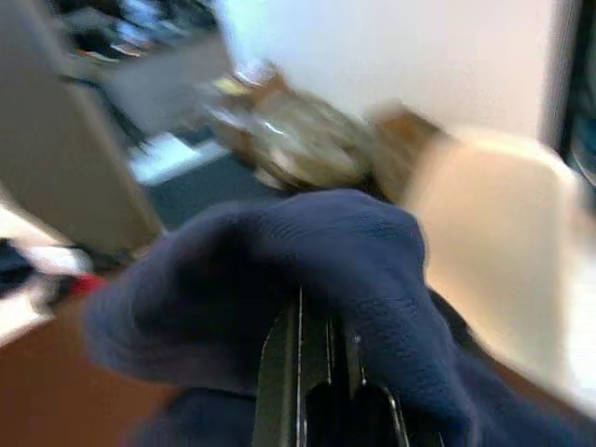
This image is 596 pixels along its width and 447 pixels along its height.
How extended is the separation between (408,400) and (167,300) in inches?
2.64

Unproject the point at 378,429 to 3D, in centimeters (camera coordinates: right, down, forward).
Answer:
(1.4, 3.7, 6.7)

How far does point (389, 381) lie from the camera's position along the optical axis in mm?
71

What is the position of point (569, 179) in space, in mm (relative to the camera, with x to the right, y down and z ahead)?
(327, -53, 461)

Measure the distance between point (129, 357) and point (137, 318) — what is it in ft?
0.074

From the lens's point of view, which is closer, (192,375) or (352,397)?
(352,397)

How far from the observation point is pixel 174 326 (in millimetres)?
113

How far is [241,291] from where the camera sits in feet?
0.339

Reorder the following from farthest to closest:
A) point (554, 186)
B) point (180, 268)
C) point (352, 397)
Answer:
point (554, 186)
point (180, 268)
point (352, 397)

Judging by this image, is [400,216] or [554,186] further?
[554,186]

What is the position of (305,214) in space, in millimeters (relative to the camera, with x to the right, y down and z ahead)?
(1, -2, 92)

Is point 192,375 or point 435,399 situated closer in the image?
point 435,399

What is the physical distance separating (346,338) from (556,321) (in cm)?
51.5

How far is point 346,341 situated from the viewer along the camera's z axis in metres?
0.077

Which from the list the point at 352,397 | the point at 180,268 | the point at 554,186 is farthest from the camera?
the point at 554,186

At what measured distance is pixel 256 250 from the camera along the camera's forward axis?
3.61 inches

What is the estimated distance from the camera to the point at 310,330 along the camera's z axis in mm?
77

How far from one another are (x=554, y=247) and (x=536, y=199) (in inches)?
2.54

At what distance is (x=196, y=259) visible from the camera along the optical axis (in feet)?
0.310

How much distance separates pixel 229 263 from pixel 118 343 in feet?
0.192

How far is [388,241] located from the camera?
0.095 metres

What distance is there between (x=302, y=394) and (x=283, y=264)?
0.030 metres

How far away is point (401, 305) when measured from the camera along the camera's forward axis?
0.079 meters
